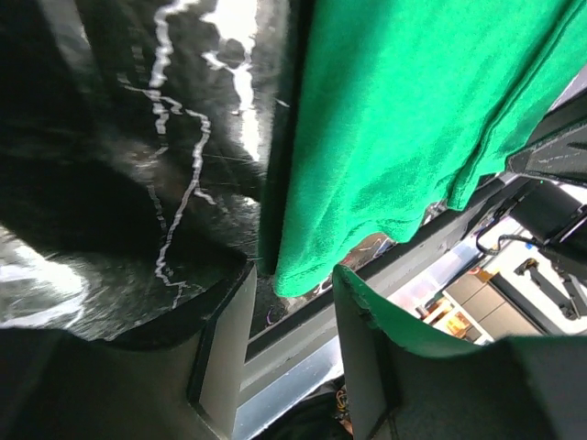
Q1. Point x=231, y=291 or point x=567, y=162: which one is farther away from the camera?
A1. point x=567, y=162

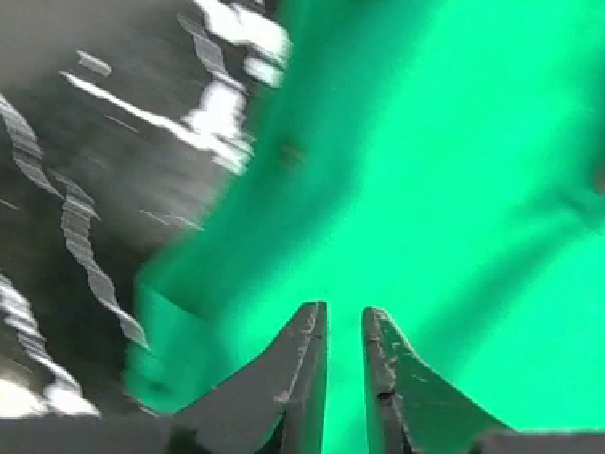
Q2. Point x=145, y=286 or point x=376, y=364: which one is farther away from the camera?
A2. point x=145, y=286

